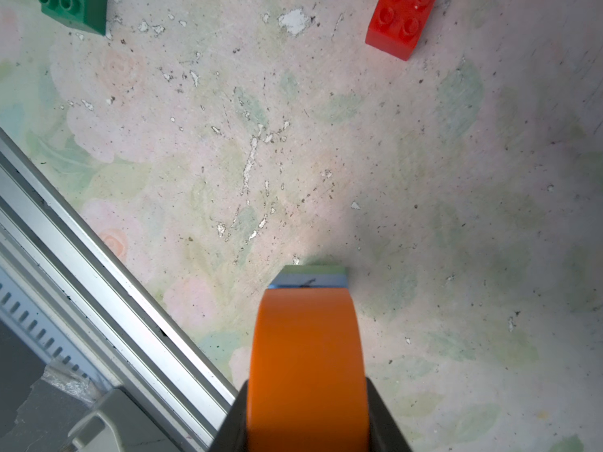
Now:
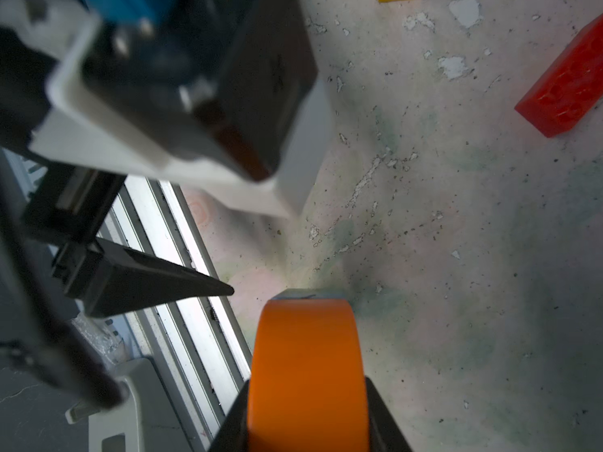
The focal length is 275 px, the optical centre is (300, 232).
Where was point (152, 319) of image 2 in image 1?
[110, 353]
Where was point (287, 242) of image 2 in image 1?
[201, 245]
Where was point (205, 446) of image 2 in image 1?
[195, 447]
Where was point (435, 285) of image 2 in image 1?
[345, 240]
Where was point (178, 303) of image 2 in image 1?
[128, 331]
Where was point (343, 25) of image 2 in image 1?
[179, 18]
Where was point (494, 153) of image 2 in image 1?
[360, 95]
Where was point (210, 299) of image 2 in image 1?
[154, 319]
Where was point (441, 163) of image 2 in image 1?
[313, 122]
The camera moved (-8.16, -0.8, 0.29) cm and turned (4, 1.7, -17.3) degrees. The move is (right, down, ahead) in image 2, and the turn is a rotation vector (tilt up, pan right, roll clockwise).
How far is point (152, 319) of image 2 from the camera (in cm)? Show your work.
Match in image 1: (110, 353)
Lens distortion: small, but non-square pixels can throw off triangulation
Depth by eye ≈ 24.4 cm
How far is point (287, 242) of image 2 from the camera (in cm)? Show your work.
Match in image 1: (201, 245)
Lens distortion: small
Corrected for the turn = (201, 245) rotated by (-4, -1.7, 17.3) degrees = (189, 233)
Shift in x = 189 - 287 = -98 px
Pixels from centre = 189 - 300 = -111 px
Depth = (focal length · move right - pixels from centre · move ahead) / shift = (275 · (-8.16) - (-111) · 0.29) / (-98) = (-2244 - (-32.19)) / (-98) = -2211.81 / (-98) = 22.6 cm
